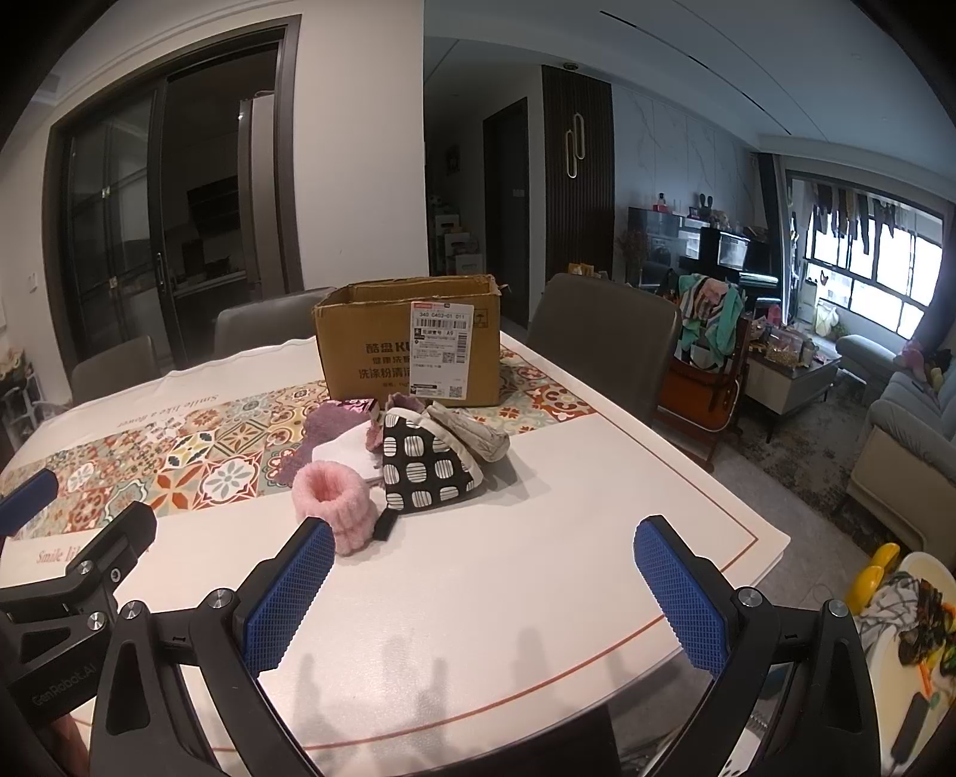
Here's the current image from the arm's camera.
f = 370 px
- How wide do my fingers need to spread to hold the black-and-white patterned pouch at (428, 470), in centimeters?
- 7.6 cm
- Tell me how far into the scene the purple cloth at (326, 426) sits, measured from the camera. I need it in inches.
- 16.2 in
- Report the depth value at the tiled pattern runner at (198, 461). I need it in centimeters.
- 38.2 cm
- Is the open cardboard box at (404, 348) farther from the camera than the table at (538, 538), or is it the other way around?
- the open cardboard box
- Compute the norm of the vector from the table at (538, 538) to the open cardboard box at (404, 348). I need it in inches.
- 10.8 in
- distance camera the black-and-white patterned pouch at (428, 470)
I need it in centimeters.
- 31.8 cm
